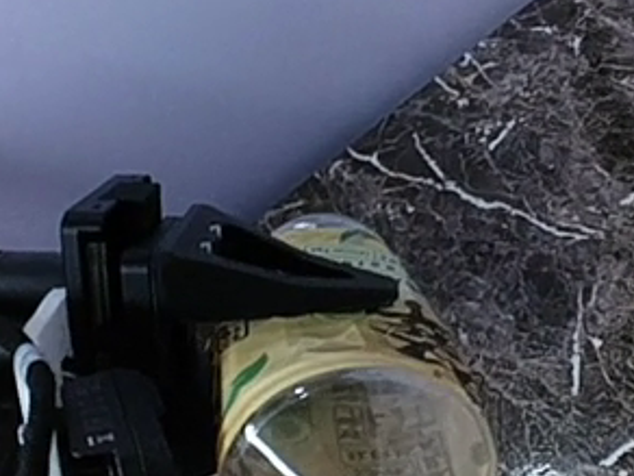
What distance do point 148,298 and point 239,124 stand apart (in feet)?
1.759

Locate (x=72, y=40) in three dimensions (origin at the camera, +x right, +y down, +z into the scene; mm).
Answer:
(-216, -173, 616)

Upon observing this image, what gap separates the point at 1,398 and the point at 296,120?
56.5 centimetres

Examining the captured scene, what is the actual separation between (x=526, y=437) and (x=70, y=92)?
18.79 inches

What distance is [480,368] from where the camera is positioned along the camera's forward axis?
51.1 cm

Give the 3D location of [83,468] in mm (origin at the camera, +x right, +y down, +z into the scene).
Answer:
(-49, 49, 148)

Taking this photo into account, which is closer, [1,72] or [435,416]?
[435,416]

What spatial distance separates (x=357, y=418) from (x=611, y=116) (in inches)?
20.78

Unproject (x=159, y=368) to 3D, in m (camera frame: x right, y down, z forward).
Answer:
(-0.048, 0.040, 0.220)

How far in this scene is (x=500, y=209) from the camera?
0.597m

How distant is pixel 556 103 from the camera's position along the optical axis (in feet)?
2.114

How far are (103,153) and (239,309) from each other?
0.514 meters

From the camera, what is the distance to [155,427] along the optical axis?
0.518 feet

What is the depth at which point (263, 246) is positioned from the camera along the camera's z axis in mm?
225

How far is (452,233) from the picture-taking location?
605mm

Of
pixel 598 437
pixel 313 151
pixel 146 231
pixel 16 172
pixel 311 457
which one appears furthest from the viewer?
pixel 313 151

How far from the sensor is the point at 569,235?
0.547m

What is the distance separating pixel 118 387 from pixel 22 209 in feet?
1.797

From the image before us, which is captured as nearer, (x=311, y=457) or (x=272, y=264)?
(x=311, y=457)

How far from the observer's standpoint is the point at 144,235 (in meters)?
0.235

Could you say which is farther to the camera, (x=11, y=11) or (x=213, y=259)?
(x=11, y=11)

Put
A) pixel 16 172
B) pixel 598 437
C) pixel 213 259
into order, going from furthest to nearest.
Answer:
pixel 16 172 > pixel 598 437 > pixel 213 259

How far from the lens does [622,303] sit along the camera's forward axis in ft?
1.600
